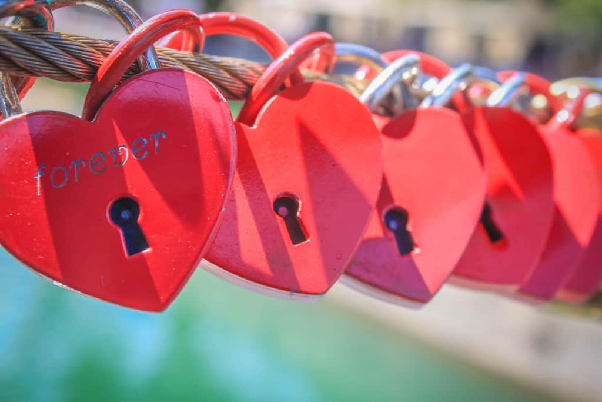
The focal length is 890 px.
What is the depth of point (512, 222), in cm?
27.2
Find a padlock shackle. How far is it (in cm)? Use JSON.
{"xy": [236, 29], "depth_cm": 24.0}
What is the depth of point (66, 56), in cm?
19.9
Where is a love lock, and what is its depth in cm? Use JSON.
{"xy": [298, 182], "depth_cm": 22.2}
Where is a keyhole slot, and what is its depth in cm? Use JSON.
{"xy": [129, 225], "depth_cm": 20.2}
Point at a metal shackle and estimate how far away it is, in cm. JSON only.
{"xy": [458, 83], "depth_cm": 26.2}
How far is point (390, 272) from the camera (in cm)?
24.0
